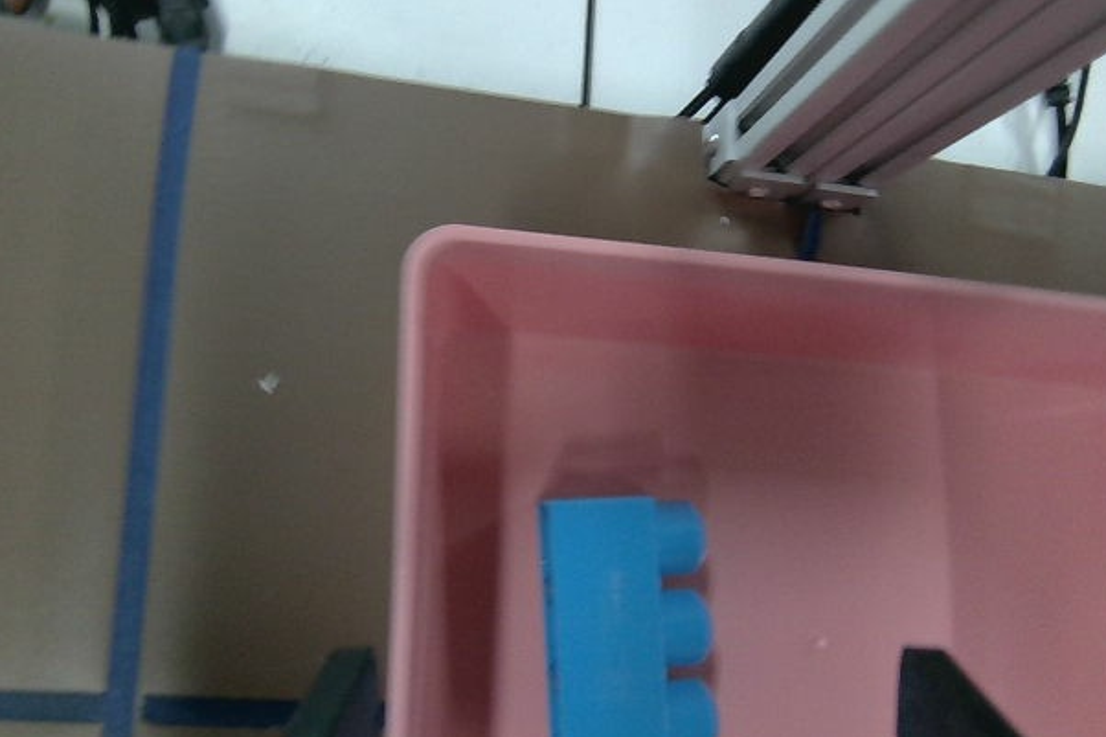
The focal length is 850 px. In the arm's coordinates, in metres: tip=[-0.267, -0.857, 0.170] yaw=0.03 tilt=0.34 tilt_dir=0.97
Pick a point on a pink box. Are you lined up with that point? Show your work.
Pink box: at (917, 460)
Going straight down, the gripper lands at: (526, 579)
Offset right in the image ≈ 0.164 m
Offset up in the image ≈ 0.042 m
Image right, in the arm's axes = (cos(yaw), sin(yaw)) = (cos(0.03), sin(0.03)) = (1.000, 0.030)
Image up, in the arm's axes = (-sin(yaw), cos(yaw)) = (-0.030, 1.000)
Move = offset right * image right + offset up * image up = 0.164 * (1.000, 0.030) + 0.042 * (-0.030, 1.000) = (0.163, 0.047) m
Goal = tip + move = (-0.267, -0.857) + (0.163, 0.047) = (-0.104, -0.810) m
Distance to move = sqrt(0.163^2 + 0.047^2) = 0.170 m
Lined up (within 0.02 m)? 0.170 >= 0.02, so no
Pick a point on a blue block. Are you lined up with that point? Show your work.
Blue block: at (620, 631)
Going straight down, the gripper lands at: (526, 579)
Offset right in the image ≈ 0.028 m
Offset up in the image ≈ -0.015 m
Image right, in the arm's axes = (cos(yaw), sin(yaw)) = (cos(0.03), sin(0.03)) = (1.000, 0.030)
Image up, in the arm's axes = (-sin(yaw), cos(yaw)) = (-0.030, 1.000)
Move = offset right * image right + offset up * image up = 0.028 * (1.000, 0.030) + (-0.015) * (-0.030, 1.000) = (0.028, -0.014) m
Goal = tip + move = (-0.267, -0.857) + (0.028, -0.014) = (-0.239, -0.871) m
Distance to move = sqrt(0.028^2 + (-0.014)^2) = 0.031 m
Lined up (within 0.02 m)? 0.031 >= 0.02, so no
